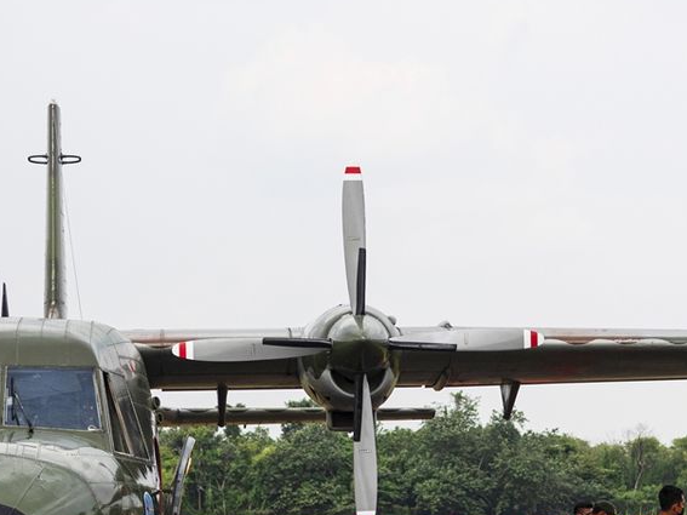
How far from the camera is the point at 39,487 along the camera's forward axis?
945 centimetres

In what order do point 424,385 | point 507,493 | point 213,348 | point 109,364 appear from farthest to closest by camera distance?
point 507,493 > point 424,385 > point 213,348 > point 109,364

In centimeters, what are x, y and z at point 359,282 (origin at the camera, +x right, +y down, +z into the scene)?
(16, 26, 1588)

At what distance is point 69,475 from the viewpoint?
32.2 ft

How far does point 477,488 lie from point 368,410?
4720 cm

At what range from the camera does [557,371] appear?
60.5 feet

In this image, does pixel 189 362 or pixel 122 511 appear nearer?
pixel 122 511

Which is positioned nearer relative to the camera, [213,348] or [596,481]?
[213,348]

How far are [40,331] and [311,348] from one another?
4.57 m

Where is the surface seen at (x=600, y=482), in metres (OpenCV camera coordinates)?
(10.61, 9.32, 63.91)

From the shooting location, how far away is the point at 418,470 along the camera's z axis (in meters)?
63.2

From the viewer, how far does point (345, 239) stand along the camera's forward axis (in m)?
17.6

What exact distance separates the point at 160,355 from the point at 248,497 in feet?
173

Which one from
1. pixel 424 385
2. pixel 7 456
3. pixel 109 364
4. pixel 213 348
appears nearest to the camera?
pixel 7 456

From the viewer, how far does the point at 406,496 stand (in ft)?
210

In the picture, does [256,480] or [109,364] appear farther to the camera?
[256,480]

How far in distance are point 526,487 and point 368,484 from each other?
46.5 metres

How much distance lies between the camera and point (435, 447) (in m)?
63.2

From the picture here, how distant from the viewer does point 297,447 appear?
67.3m

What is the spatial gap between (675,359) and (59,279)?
7.27m

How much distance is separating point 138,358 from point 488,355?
18.0ft

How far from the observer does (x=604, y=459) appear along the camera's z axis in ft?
219

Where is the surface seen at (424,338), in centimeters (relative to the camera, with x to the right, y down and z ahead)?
(84, 84, 1621)
